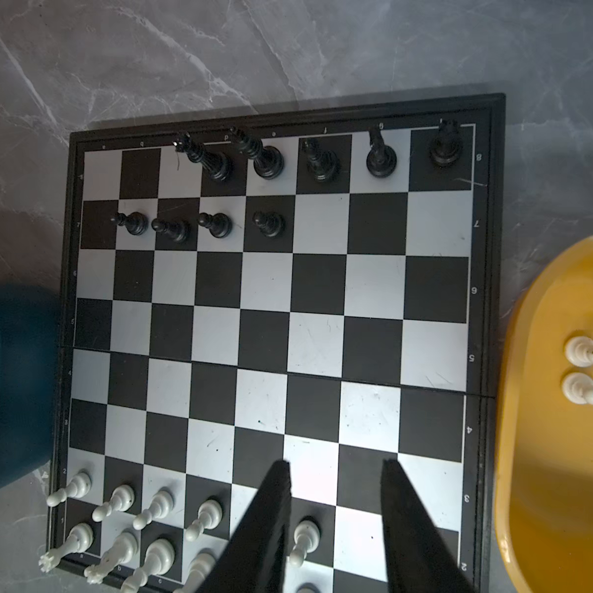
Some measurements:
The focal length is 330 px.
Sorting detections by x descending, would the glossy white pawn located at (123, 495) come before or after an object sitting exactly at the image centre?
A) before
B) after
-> B)
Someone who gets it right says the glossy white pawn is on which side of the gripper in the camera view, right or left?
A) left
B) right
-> A)
